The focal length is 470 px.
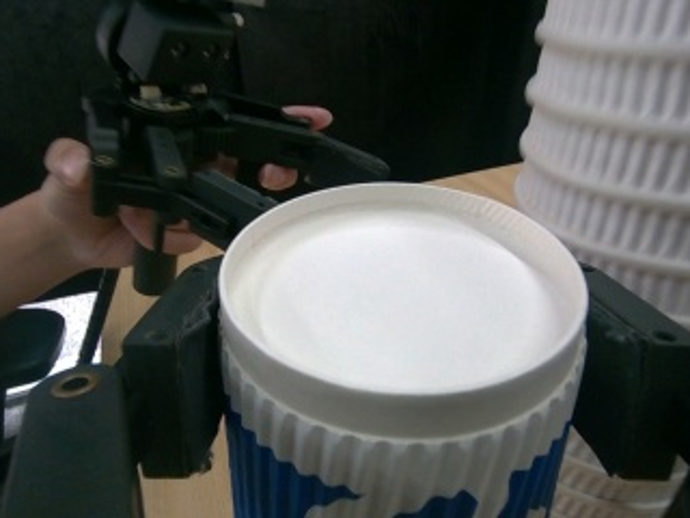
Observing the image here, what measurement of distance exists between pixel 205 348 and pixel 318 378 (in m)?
0.024

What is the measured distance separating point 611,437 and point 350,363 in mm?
46

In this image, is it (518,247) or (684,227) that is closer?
(518,247)

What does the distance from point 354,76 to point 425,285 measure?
127.6 cm

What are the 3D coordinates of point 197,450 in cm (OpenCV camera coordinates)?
(-2.2, 2.9, 7.0)

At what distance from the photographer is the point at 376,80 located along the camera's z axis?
1.277 metres

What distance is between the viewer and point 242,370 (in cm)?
6.5

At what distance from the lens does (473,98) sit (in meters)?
1.419

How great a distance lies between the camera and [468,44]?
1328 millimetres

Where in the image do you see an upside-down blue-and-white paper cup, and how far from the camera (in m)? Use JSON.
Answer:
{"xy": [397, 357], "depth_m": 0.063}

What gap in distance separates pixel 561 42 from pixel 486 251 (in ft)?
0.238

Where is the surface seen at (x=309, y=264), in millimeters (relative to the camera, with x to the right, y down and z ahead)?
(-6, 1, 78)

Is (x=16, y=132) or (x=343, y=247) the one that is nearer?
(x=343, y=247)

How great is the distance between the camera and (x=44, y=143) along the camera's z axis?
1.043 m

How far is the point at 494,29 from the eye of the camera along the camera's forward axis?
4.364 ft

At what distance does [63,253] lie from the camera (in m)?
0.312

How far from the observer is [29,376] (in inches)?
15.05

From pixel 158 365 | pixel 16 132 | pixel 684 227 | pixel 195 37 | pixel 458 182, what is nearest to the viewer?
pixel 158 365
